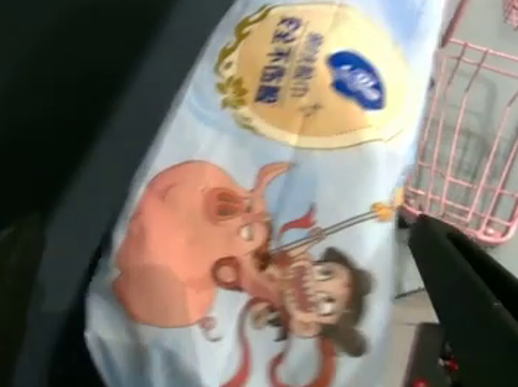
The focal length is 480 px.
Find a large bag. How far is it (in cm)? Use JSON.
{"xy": [239, 296], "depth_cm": 11.4}
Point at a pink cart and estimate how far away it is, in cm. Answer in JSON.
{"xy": [477, 173], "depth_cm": 131.3}
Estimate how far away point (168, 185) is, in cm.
13.1
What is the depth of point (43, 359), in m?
0.215
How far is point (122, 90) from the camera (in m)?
0.291
